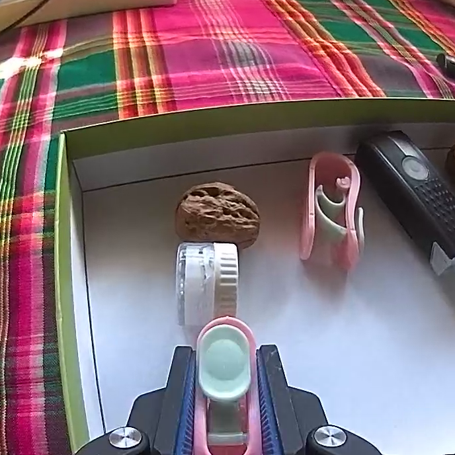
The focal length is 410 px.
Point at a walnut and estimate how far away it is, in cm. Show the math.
Location: (210, 212)
Opposite edges: (176, 208), (259, 218)
Size in the image = sqrt((259 - 176)**2 + (218 - 208)**2) = 84 px
Physical size ~ 2.9 cm
Depth = focal length * physical size / size in the image = 410 * 2.9 / 84 = 14.2 cm
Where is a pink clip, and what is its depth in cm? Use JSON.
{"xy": [331, 212], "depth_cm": 15.3}
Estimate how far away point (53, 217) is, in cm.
16.1
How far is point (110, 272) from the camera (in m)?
0.147
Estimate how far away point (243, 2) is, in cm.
28.8
